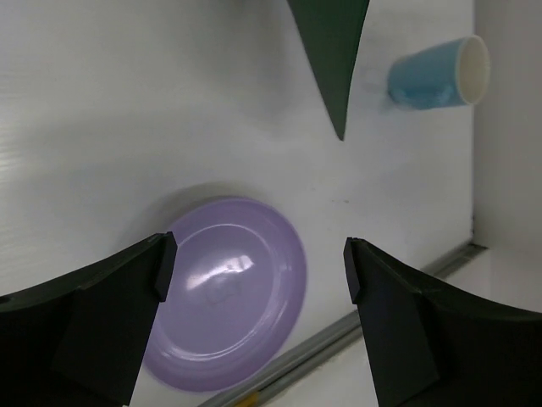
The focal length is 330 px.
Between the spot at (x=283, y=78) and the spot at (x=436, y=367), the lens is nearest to the spot at (x=436, y=367).
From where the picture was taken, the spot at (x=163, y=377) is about 30.0 centimetres away.
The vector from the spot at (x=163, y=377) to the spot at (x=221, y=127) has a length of 24.1 centimetres.
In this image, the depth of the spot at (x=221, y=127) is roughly 33.0 centimetres.
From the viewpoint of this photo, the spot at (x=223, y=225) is 33.9 centimetres away.
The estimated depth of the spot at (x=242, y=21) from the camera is 32.1 centimetres.
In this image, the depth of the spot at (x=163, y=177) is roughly 30.4 centimetres.
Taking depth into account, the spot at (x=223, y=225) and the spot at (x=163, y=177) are 7.7 centimetres apart.
